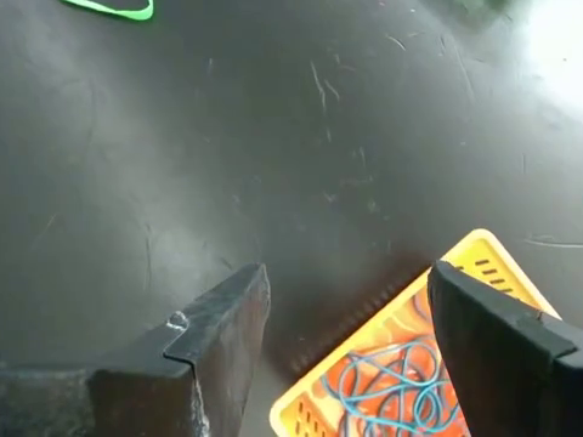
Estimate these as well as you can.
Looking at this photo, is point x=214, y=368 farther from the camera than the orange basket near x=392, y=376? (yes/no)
no
